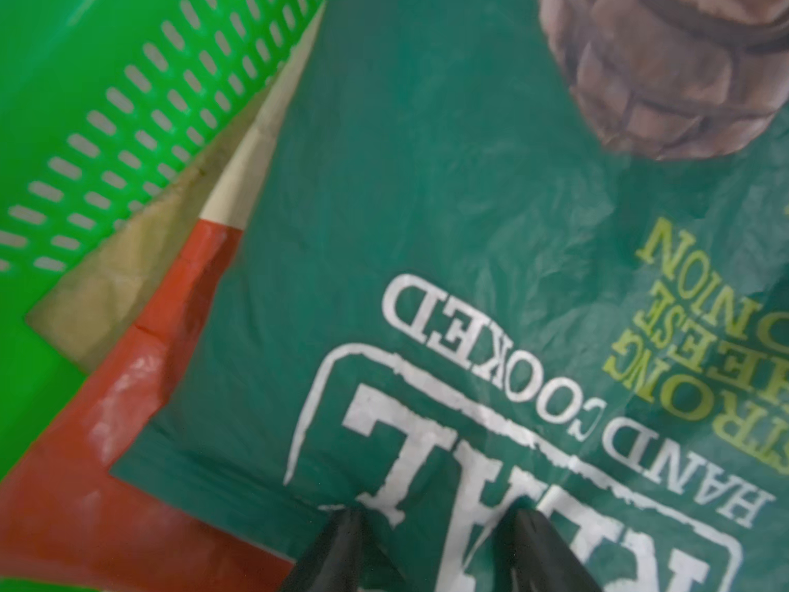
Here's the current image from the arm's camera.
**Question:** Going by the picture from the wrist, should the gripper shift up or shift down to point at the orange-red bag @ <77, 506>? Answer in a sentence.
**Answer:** Aiming the end effector at the orange-red bag @ <77, 506> requires, in the camera image, a move up.

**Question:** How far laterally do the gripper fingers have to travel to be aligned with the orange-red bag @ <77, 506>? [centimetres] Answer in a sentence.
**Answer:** With respect to the gripper tips, the lateral displacement of the orange-red bag @ <77, 506> is 8.5 centimeters left.

